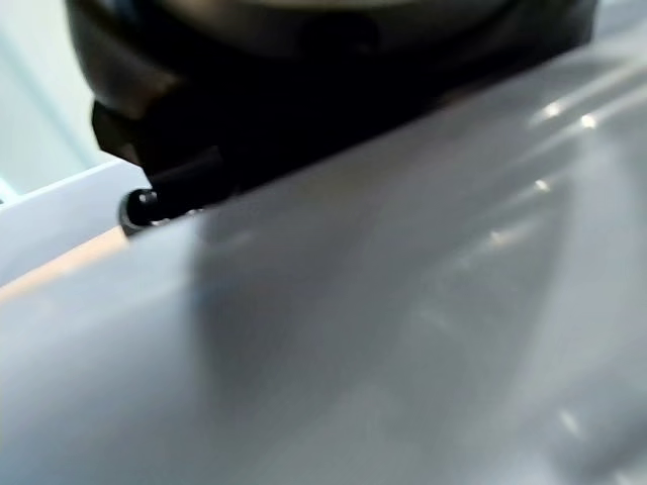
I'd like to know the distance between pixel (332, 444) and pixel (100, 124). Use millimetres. It comes to 144 millimetres.
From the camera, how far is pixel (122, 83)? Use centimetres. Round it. I'd say 9 centimetres.
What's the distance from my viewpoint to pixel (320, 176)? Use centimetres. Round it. The camera is 10 centimetres from pixel (320, 176).
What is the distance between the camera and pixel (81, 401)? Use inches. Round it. It's roughly 4 inches from the lens.
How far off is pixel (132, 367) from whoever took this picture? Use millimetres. Looks like 112 millimetres.
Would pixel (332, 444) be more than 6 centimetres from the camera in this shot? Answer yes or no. yes
